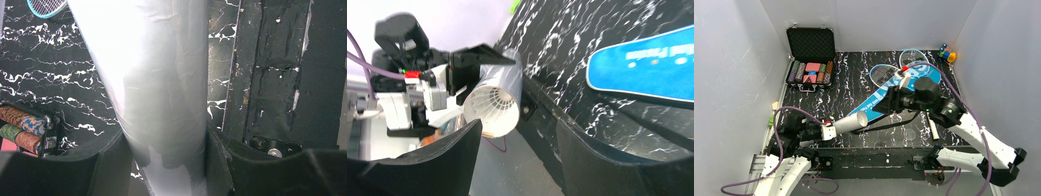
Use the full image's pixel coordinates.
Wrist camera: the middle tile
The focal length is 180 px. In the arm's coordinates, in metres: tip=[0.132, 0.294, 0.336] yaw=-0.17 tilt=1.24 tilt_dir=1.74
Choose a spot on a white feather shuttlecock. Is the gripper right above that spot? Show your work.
White feather shuttlecock: at (492, 104)
Where the gripper would land: (624, 135)
Error right in the picture ≈ -0.101 m
Error up in the picture ≈ 0.039 m
Picture right, in the arm's axes = (cos(yaw), sin(yaw)) = (cos(-0.17), sin(-0.17)) = (0.986, -0.169)
Picture up, in the arm's axes = (-sin(yaw), cos(yaw)) = (0.169, 0.986)
Move = error right · picture right + error up · picture up = -0.101 · (0.986, -0.169) + 0.039 · (0.169, 0.986) = (-0.093, 0.056) m
Goal = tip + move = (0.132, 0.294) + (-0.093, 0.056) = (0.039, 0.350) m
Distance to move = √((-0.093)² + 0.056²) = 0.109 m
Lined up (within 0.02 m)? 0.109 ≥ 0.02, so no
